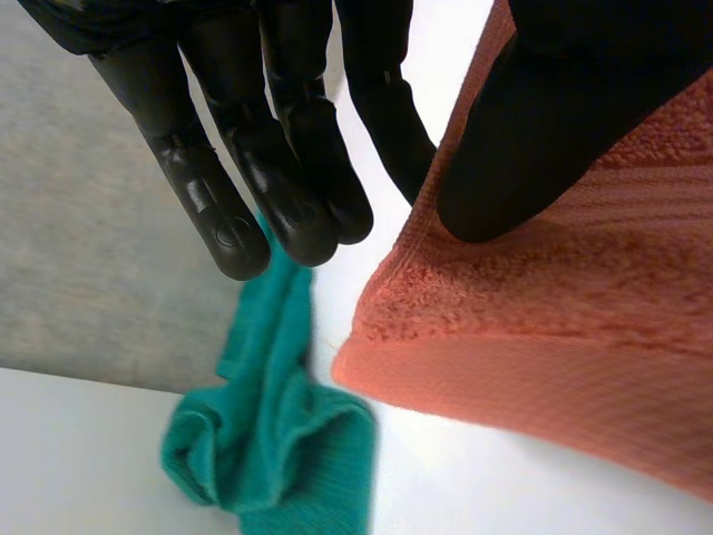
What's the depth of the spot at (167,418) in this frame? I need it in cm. 52.7 cm
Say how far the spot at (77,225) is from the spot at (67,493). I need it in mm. 292 mm
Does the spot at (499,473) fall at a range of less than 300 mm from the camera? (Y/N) Y
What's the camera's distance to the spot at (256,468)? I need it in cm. 36.2 cm
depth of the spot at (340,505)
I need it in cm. 27.3 cm
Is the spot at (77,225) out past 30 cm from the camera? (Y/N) Y
